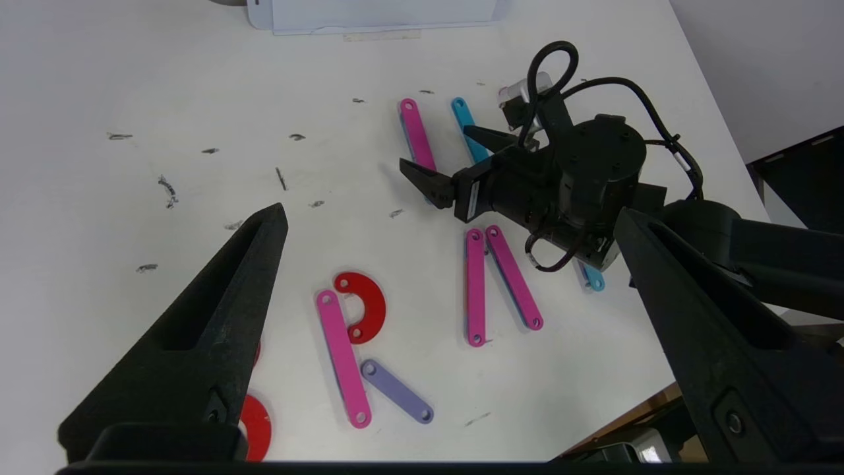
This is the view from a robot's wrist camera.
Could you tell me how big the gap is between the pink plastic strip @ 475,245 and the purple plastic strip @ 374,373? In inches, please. 3 inches
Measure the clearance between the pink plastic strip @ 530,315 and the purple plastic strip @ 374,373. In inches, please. 6 inches
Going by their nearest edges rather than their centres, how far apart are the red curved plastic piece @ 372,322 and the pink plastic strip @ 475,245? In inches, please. 4 inches
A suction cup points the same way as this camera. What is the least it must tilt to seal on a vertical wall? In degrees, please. 64 deg
